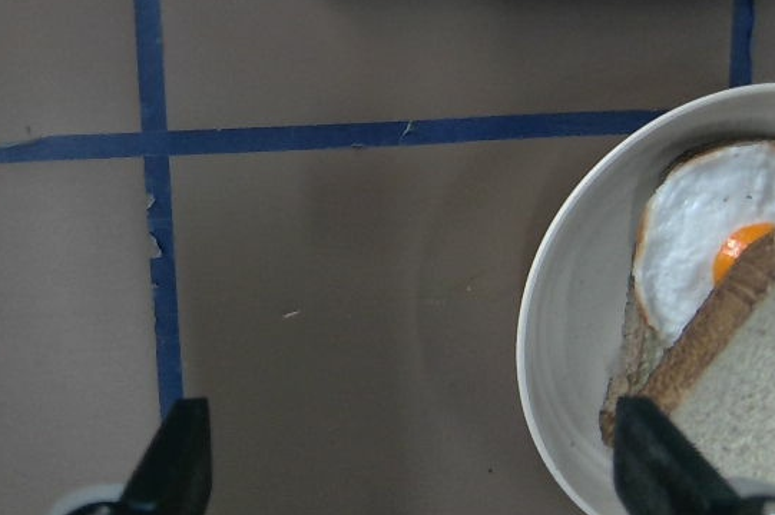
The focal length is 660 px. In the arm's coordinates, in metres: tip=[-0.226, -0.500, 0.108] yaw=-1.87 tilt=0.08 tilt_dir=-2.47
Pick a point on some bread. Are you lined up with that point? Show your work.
Bread: pixel (731, 382)
Spot straight below the gripper: (365, 273)
Gap right in the picture ~ 0.131 m
Gap up in the picture ~ -0.033 m
Picture right, in the arm's axes = (cos(yaw), sin(yaw)) = (cos(-1.87), sin(-1.87)) = (-0.295, -0.956)
Picture up, in the arm's axes = (-sin(yaw), cos(yaw)) = (0.956, -0.295)
Move = gap right * picture right + gap up * picture up = 0.131 * (-0.295, -0.956) + (-0.033) * (0.956, -0.295) = (-0.070, -0.116) m
Goal = tip + move = (-0.226, -0.500) + (-0.070, -0.116) = (-0.296, -0.616) m
Distance to move = sqrt((-0.070)**2 + (-0.116)**2) = 0.135 m
Lined up (within 0.02 m)? 0.135 >= 0.02, so no
